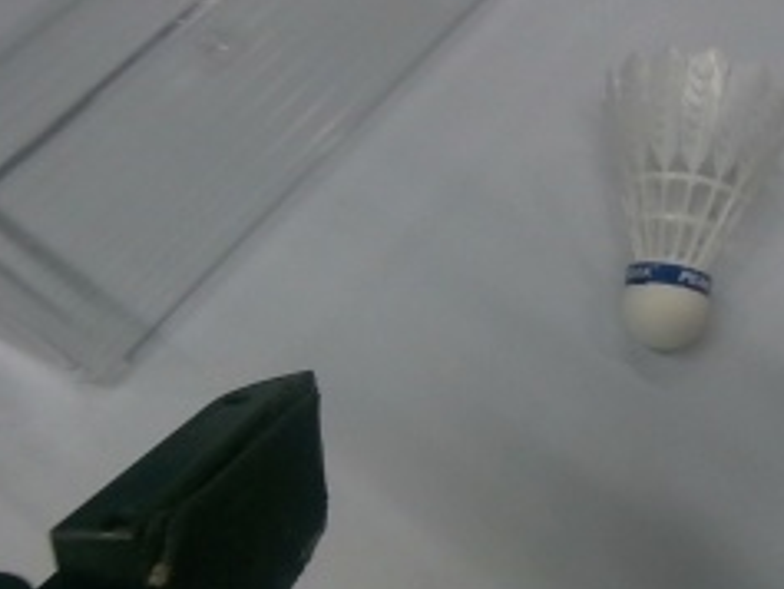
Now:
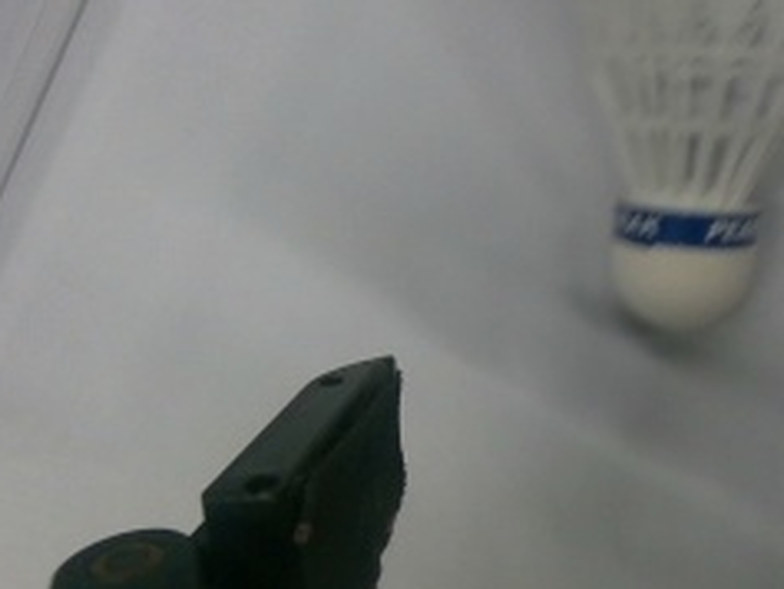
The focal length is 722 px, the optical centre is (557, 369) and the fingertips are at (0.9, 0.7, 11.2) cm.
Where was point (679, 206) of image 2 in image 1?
[665, 261]
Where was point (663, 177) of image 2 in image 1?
[655, 248]
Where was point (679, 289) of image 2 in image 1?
[662, 311]
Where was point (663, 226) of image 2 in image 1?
[654, 272]
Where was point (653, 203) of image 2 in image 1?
[649, 260]
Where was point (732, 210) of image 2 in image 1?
[695, 268]
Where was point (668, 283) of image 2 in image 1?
[655, 305]
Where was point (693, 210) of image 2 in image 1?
[672, 263]
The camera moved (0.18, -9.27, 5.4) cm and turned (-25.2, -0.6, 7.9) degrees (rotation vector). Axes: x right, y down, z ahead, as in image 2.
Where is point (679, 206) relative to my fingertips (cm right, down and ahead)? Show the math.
Match in image 1: (665, 261)
Lens distortion: small
With the camera's turn undone = (665, 261) rotated by (25.2, 0.6, -7.9) degrees = (651, -131)
Shift in y = -131 - 206 = -337 px
Pixels from centre = -131 - 369 = -500 px
Depth = (focal length * move down - pixels from centre * move ahead) / shift = (722 * (-9.27) - (-500) * 5.4) / (-337) = (-6692.94 - (-2700)) / (-337) = -3992.94 / (-337) = 11.8 cm
Right of the camera = (x - centre x) * depth / focal length = (679 - 557) * 11.8 / 722 = 2.0 cm
Down from the camera = (y - centre y) * depth / focal length = (206 - 369) * 11.8 / 722 = -2.7 cm
From the fingertips = (right, down, depth) - fingertips = (2.0, -2.7, 11.8) - (0.9, 0.7, 11.2) = (1.1, -3.4, 0.6) cm
Between the fingers? no
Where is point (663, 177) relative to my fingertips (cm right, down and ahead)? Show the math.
Match in image 1: (655, 248)
Lens distortion: small
With the camera's turn undone = (655, 248) rotated by (25.2, 0.6, -7.9) degrees = (637, -148)
Shift in y = -148 - 177 = -325 px
Pixels from centre = -148 - 369 = -517 px
Depth = (focal length * move down - pixels from centre * move ahead) / shift = (722 * (-9.27) - (-517) * 5.4) / (-325) = (-6692.94 - (-2791.8)) / (-325) = -3901.14 / (-325) = 12.0 cm
Right of the camera = (x - centre x) * depth / focal length = (663 - 557) * 12.0 / 722 = 1.8 cm
Down from the camera = (y - centre y) * depth / focal length = (177 - 369) * 12.0 / 722 = -3.2 cm
From the fingertips = (right, down, depth) - fingertips = (1.8, -3.2, 12.0) - (0.9, 0.7, 11.2) = (0.9, -3.9, 0.8) cm
Between the fingers? no
